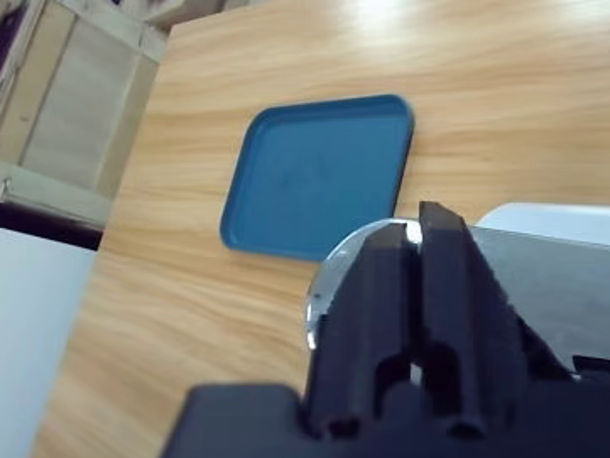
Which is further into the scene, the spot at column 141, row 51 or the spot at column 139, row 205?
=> the spot at column 141, row 51
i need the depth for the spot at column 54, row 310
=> 803 mm
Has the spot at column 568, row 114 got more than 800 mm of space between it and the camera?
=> no
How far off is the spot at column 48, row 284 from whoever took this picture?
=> 801 mm
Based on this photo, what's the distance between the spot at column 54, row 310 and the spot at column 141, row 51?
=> 958 mm
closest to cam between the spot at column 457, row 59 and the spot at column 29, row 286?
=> the spot at column 457, row 59
